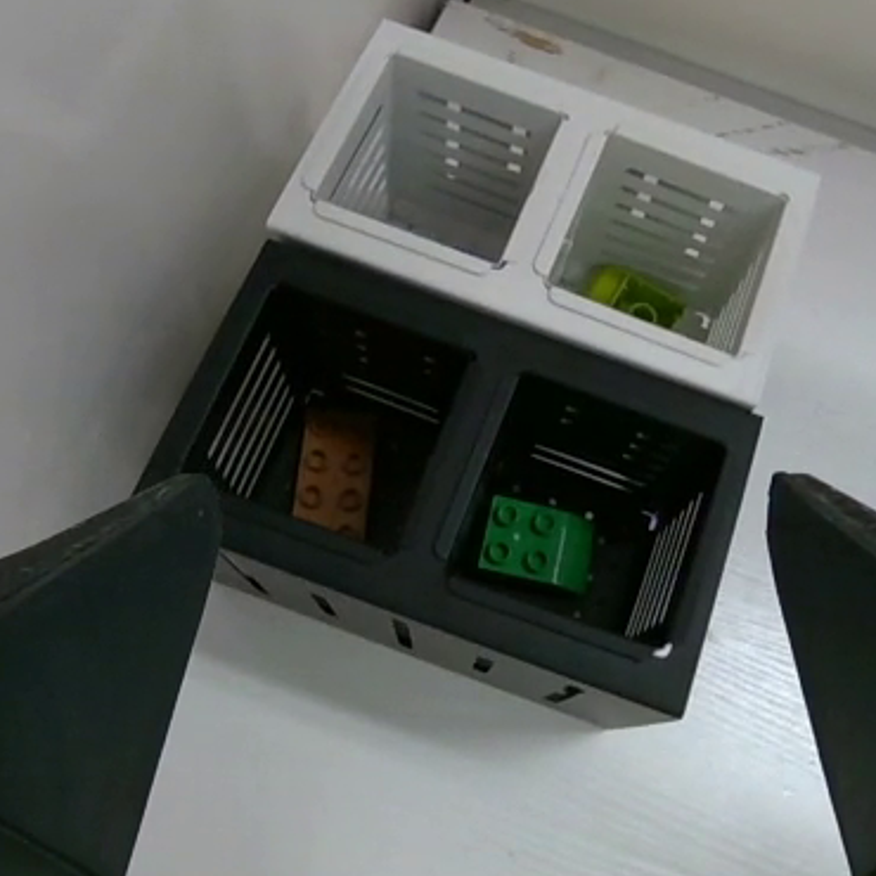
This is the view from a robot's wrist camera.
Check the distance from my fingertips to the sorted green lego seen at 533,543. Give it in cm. 24.1 centimetres, roughly.
